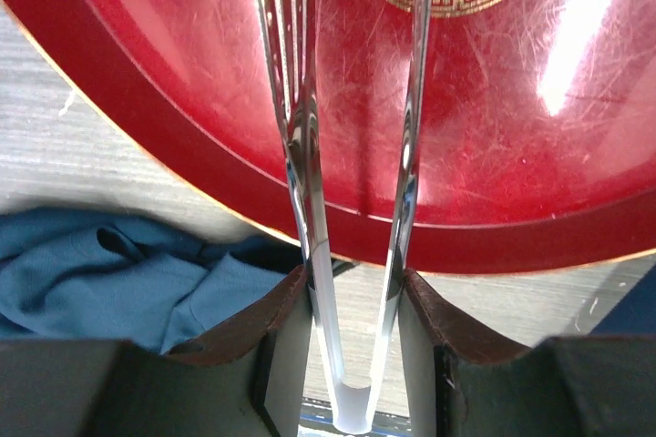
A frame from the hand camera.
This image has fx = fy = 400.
I need the navy cloth at (94, 275) at the red tray at (587, 150). Do I move it left or right in the picture? Right.
From the camera's point of view, does the red tray at (587, 150) need to move closer or farther to get to the navy cloth at (94, 275)? Farther.
On the screen, to get to the red tray at (587, 150), which vertical direction does the navy cloth at (94, 275) need to take? Up.
